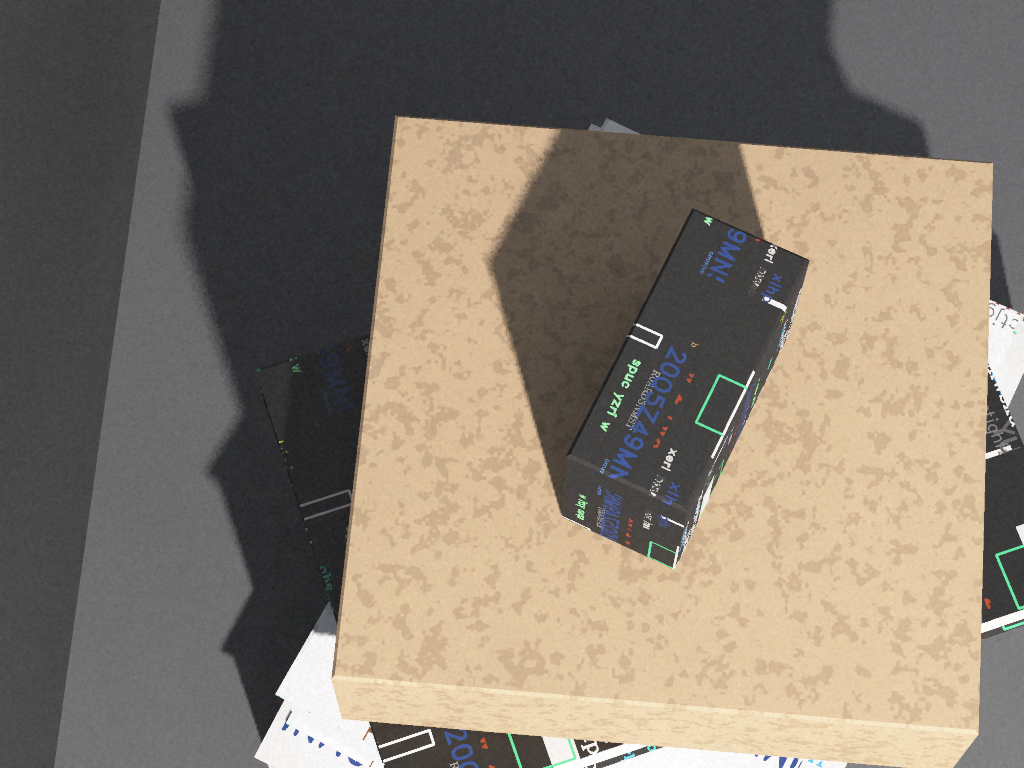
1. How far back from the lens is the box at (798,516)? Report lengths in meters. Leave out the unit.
0.616
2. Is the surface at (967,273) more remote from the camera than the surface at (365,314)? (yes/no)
No
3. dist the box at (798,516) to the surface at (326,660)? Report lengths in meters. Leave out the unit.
0.133
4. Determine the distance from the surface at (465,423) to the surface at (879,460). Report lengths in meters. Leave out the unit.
0.099
